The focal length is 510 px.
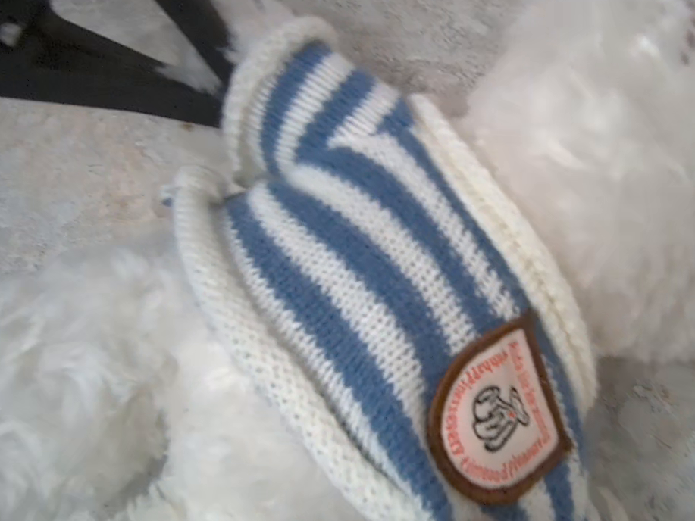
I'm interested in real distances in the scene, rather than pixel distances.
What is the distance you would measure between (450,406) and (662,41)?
96 millimetres

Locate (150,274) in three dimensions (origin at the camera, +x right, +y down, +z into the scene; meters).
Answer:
(-0.044, 0.003, 0.128)

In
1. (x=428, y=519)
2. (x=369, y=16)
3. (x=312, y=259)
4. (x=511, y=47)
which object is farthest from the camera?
(x=369, y=16)

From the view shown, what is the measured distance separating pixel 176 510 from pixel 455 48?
223mm

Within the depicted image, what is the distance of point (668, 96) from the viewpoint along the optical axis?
0.370 feet

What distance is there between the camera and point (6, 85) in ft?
0.47

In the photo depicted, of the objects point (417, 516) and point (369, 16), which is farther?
point (369, 16)

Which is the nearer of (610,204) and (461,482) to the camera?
(461,482)

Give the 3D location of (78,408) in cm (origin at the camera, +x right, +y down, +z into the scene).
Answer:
(-5.6, 2.9, 11.8)

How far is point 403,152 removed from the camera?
126mm

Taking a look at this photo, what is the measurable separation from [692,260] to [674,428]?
0.07 metres

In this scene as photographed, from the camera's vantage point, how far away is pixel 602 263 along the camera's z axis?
11.7 centimetres

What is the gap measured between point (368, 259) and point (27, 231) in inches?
8.75

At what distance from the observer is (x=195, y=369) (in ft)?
0.39

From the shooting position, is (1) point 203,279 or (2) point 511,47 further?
(2) point 511,47

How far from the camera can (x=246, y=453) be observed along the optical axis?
110 mm

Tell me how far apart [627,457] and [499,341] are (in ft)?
0.33

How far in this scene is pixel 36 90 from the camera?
0.15 metres

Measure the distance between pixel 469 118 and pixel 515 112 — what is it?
1.4cm

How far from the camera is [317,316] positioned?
0.344 ft

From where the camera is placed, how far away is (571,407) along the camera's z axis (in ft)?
0.34

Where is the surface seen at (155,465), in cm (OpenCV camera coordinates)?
(-4.3, 4.4, 12.5)

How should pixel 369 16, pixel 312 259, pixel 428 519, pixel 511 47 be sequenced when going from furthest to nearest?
pixel 369 16, pixel 511 47, pixel 312 259, pixel 428 519
